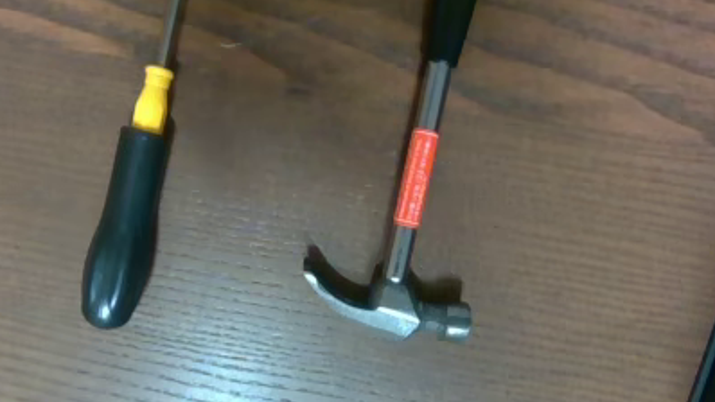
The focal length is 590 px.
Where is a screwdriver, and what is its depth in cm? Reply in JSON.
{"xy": [121, 255], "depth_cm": 21.7}
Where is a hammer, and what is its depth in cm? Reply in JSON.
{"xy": [383, 304], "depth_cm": 22.0}
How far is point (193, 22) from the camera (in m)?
0.219
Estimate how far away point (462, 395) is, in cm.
24.0
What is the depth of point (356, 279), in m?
0.233
